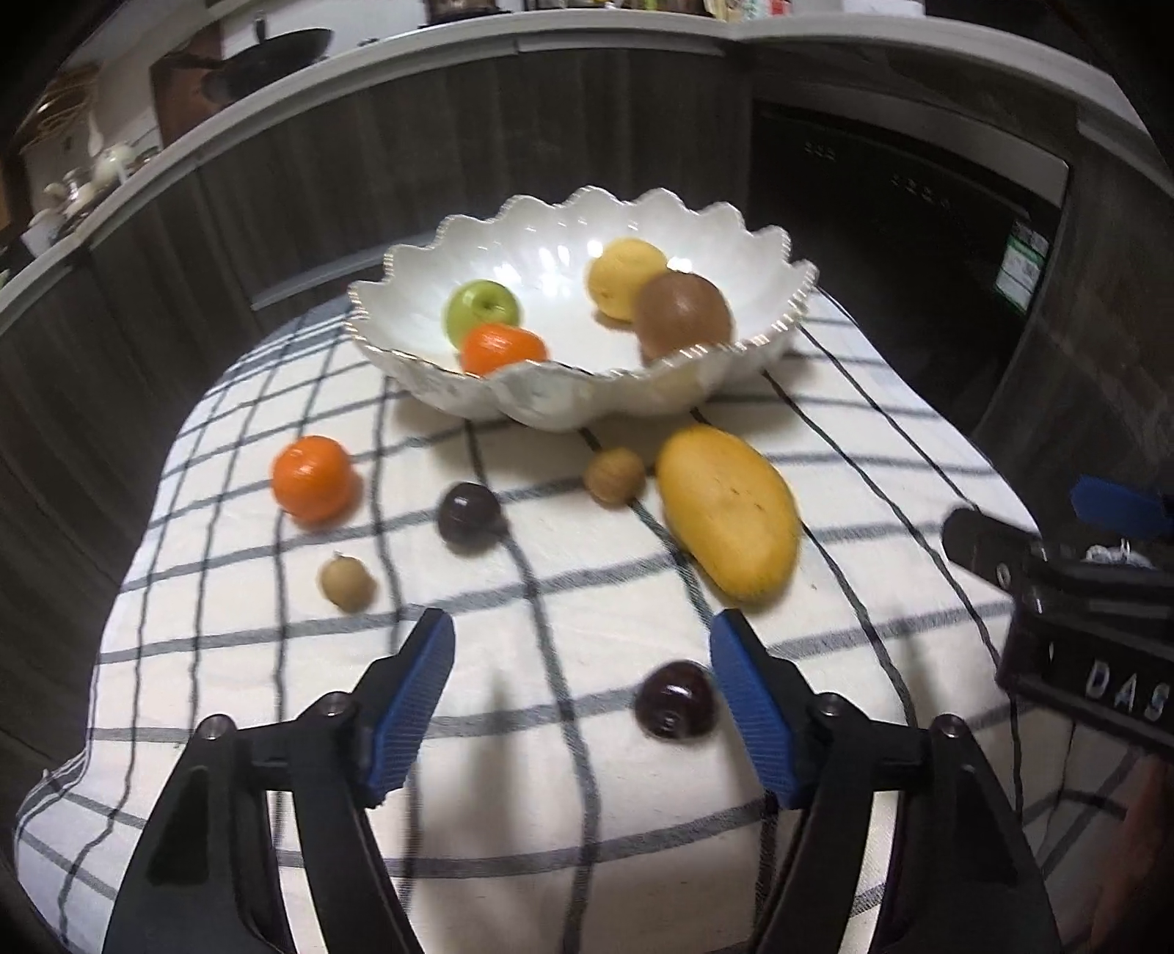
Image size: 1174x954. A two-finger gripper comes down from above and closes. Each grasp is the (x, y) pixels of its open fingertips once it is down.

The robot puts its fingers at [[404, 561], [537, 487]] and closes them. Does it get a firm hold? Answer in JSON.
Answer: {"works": true}

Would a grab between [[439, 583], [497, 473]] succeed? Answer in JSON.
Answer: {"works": true}

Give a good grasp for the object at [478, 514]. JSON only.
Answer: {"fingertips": [[418, 548], [525, 500]]}

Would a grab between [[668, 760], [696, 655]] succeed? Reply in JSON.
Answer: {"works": true}

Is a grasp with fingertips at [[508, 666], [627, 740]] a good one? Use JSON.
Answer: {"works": false, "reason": "finger_hits_object"}

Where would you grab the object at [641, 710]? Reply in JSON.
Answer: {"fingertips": [[611, 678], [738, 740]]}

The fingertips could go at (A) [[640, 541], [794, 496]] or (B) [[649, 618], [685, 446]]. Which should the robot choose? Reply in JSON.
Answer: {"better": "A", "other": "slips"}

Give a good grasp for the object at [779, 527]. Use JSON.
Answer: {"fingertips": [[641, 575], [796, 479]]}

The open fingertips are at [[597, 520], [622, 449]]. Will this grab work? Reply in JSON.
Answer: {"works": true}

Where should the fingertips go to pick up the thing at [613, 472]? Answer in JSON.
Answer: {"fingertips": [[608, 535], [619, 440]]}

